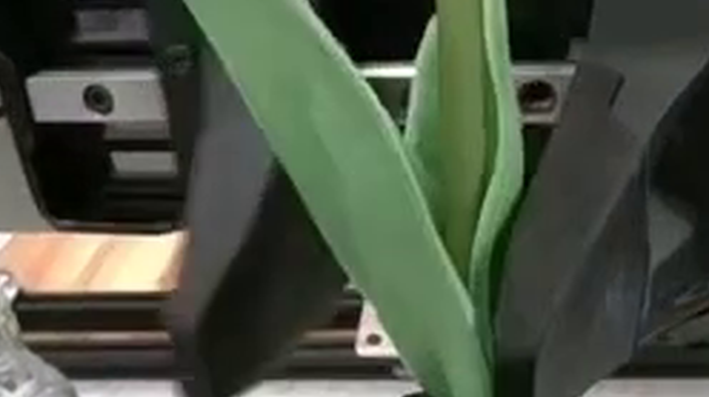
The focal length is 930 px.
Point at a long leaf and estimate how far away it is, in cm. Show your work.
Location: (330, 129)
Edges: (255, 116), (348, 59)
Span in pixels = √((348 - 255)² + (116 - 59)²) = 109 px
Physical span ≈ 1.2 cm
Distance from the camera = focal length × physical span / span in pixels = 930 × 1.2 / 109 = 10.2 cm
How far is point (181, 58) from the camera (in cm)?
15.3
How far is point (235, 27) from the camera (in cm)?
9.8
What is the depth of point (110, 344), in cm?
58.3
